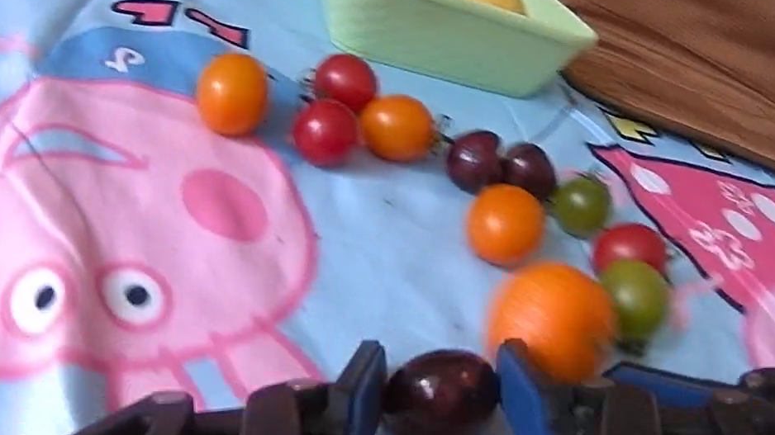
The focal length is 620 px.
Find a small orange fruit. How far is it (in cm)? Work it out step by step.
Pixel: (557, 309)
Edges: (494, 297), (611, 341)
Span in the image = √((611 - 494)² + (341 - 297)²) = 125 px
Actual span ≈ 3.7 cm
Distance from the camera = focal length × actual span / span in the image = 620 × 3.7 / 125 = 18.4 cm
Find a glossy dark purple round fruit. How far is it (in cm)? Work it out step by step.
Pixel: (474, 157)
Edges: (446, 162), (500, 162)
Span in the image = 500 - 446 = 54 px
Actual span ≈ 2.2 cm
Distance from the camera = focal length × actual span / span in the image = 620 × 2.2 / 54 = 25.3 cm
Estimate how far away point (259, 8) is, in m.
0.333
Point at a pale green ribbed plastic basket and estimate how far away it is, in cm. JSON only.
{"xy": [405, 23], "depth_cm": 31.5}
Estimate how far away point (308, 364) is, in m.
0.163
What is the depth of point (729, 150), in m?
0.448
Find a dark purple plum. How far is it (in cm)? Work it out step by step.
Pixel: (525, 164)
Edges: (504, 155), (556, 181)
Span in the image = √((556 - 504)² + (181 - 155)²) = 58 px
Actual span ≈ 2.6 cm
Distance from the camera = focal length × actual span / span in the image = 620 × 2.6 / 58 = 27.8 cm
